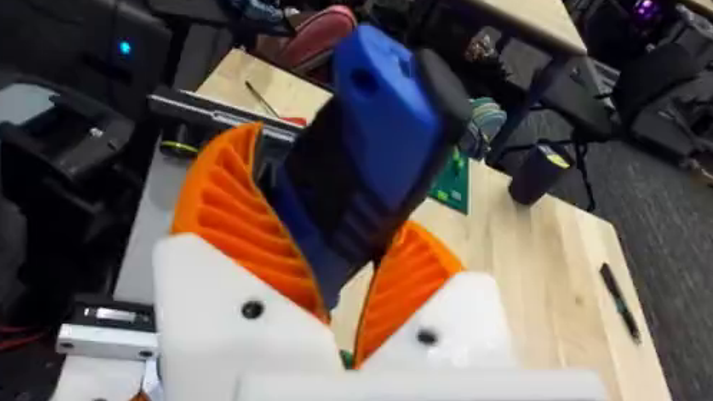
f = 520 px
Say how much deeper the point at [624, 3] sits than the point at [53, 350]. Round it.
Roughly 3.3 m.
Please tell me the depth of the point at [68, 3] as seen from the camera. Round it.
Roughly 1.8 m.
How far off is the point at [662, 198] from whoever took this picture? Round it.
Roughly 3.0 m.
How far would I have to move to get from the point at [624, 3] to the point at [52, 42] in a straight line? Round it.
Roughly 3.7 m.
Tell me the distance from the viewpoint to the point at [52, 42]. Round it.
Roughly 1.6 m.
What is the distance between the camera and the point at [690, 175]? Round it.
Roughly 3.4 m.
